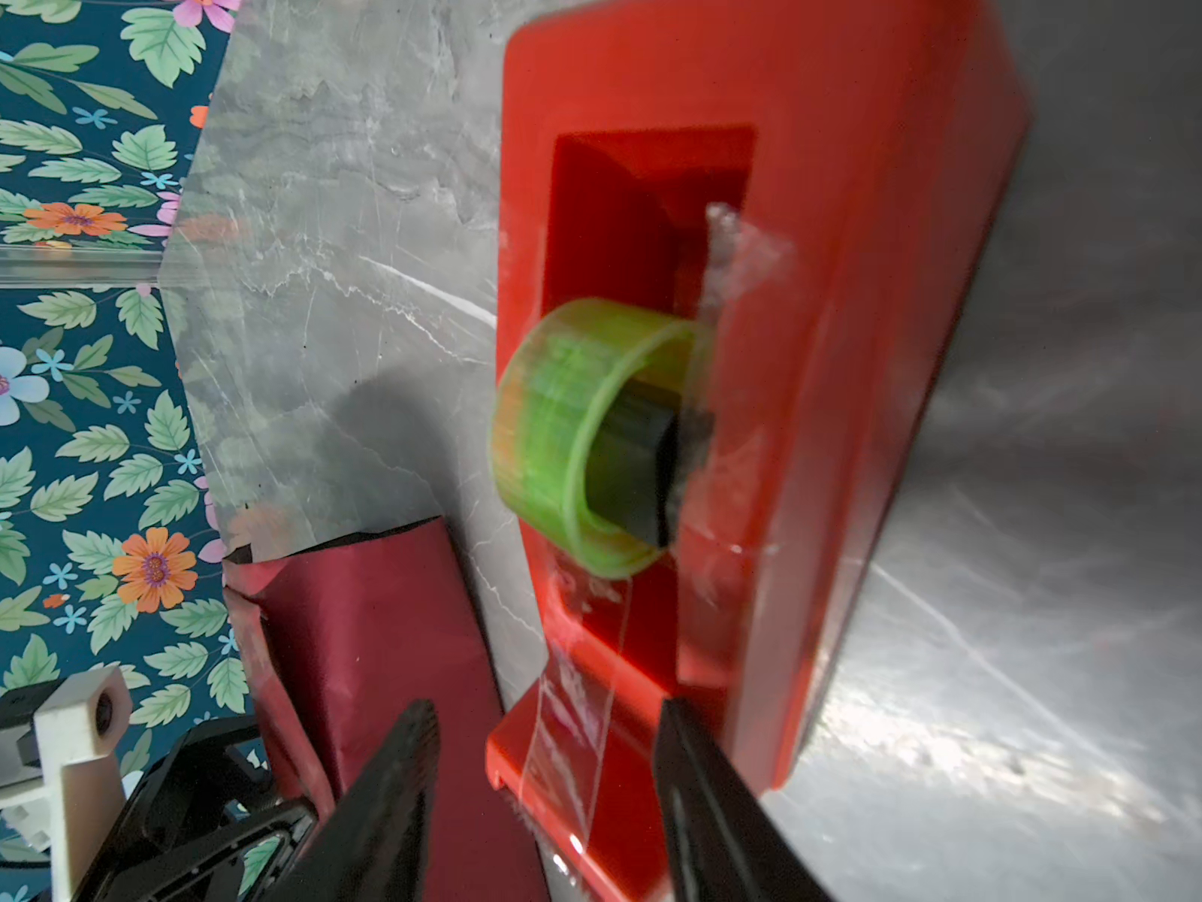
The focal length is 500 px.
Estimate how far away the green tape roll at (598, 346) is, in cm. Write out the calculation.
Real span ≈ 3.5 cm
Edge pixels: (566, 552), (606, 301)
Apparent span = √((606 - 566)² + (552 - 301)²) = 254 px
Depth = focal length × real span / apparent span = 500 × 3.5 / 254 = 6.9 cm
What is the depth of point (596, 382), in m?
0.067
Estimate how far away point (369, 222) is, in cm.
24.3
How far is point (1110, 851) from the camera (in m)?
0.094
